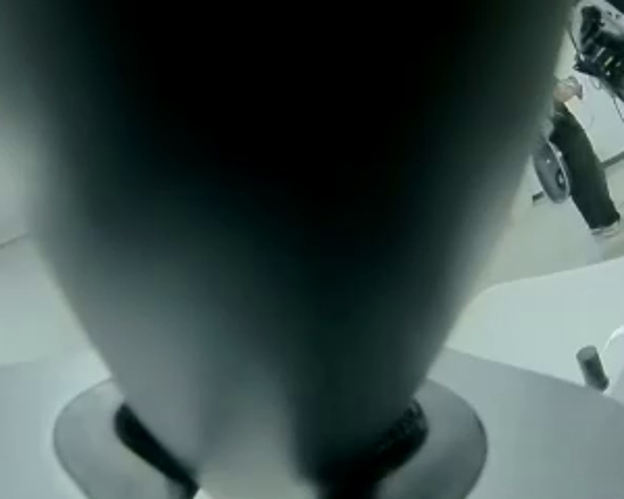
Estimate the real-world distance between point 506,265 and point 460,329.
1: 2.03 meters
2: 8.08 meters
3: 4.05 meters
4: 1.02 meters
Answer:
1
Camera-to-point 506,265 range?
1: 5.52 meters
2: 7.83 meters
3: 2.75 meters
4: 3.90 meters
Answer:
3
Less than 5 meters from the camera: is that where point 36,263 is?
1: No
2: Yes
Answer:
2
Need depth of point 460,329 from the camera.
1: 2.07 meters
2: 1.14 meters
Answer:
2
Judging from the image, how far is point 36,263 from point 498,306?
1: 1.91 meters
2: 2.71 meters
3: 3.85 meters
4: 1.34 meters
Answer:
3
